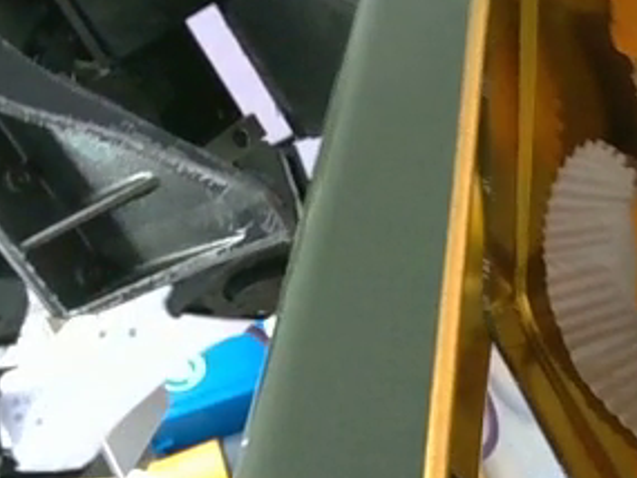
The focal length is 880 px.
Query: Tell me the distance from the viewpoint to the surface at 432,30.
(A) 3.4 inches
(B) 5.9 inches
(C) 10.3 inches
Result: (A)
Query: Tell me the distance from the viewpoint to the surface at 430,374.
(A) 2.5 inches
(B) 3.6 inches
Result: (A)
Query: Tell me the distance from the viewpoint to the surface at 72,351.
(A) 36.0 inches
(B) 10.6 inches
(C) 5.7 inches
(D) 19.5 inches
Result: (D)
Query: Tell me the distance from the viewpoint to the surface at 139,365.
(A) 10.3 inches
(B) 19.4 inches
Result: (B)
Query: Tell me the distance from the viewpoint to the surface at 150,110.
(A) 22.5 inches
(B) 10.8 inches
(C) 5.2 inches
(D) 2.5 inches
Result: (B)
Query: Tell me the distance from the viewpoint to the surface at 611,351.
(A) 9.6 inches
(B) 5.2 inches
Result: (A)
